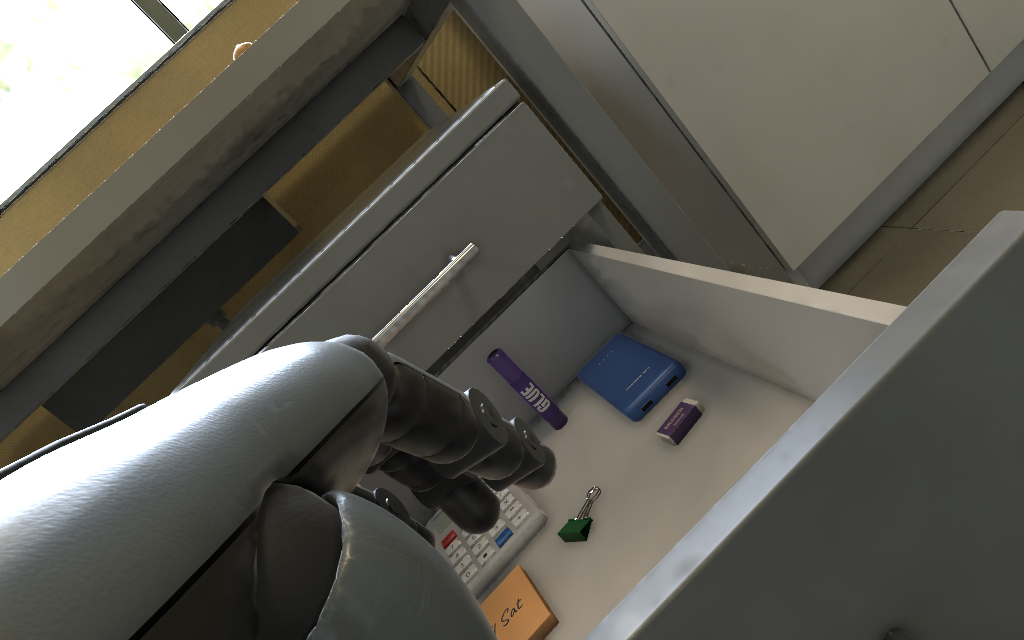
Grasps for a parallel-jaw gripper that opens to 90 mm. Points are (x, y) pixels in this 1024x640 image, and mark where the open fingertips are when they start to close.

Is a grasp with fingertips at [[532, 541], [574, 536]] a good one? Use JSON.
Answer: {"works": false, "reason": "finger_hits_object"}

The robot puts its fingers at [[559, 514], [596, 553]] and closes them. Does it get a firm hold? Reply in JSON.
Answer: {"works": true}

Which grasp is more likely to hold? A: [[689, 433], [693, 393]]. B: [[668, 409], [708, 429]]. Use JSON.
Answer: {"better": "B", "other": "blocked"}

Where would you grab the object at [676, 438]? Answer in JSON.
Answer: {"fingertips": [[669, 408], [700, 441]]}

